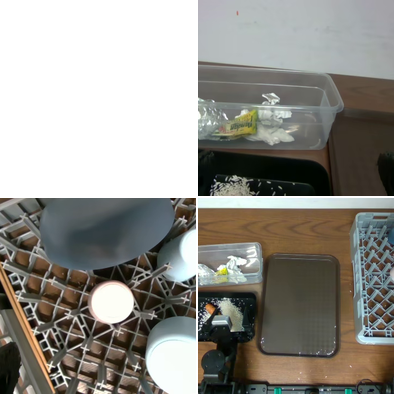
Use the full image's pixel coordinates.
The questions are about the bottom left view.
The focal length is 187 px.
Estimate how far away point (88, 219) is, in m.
0.22
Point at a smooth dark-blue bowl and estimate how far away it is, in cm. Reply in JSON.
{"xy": [106, 225], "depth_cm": 21.1}
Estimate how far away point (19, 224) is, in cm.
35.2
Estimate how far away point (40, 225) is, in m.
0.26
